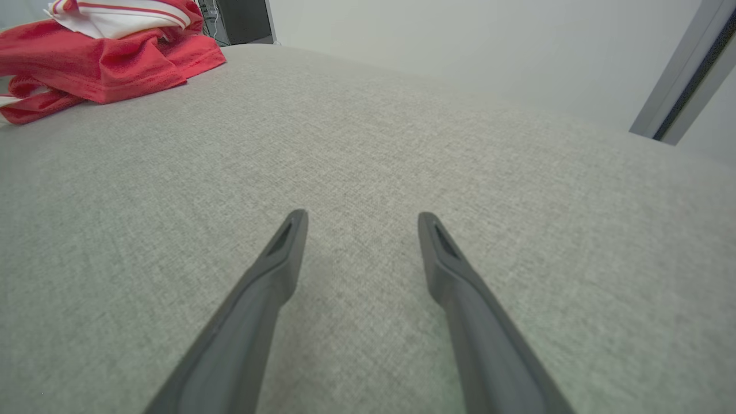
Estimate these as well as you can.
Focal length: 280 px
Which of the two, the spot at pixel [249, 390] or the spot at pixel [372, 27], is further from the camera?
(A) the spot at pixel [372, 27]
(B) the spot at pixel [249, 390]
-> A
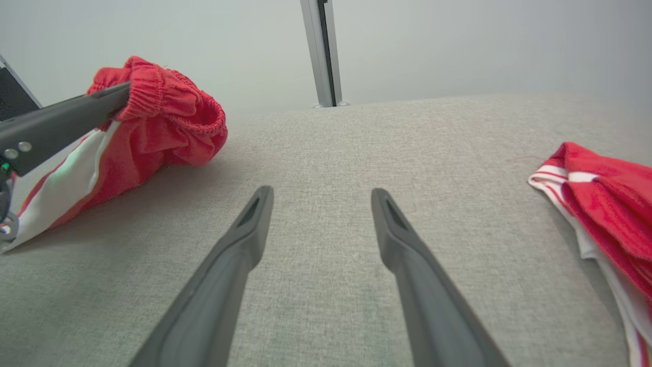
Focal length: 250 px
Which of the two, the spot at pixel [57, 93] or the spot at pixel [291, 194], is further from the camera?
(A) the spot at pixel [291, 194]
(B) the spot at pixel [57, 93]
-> B
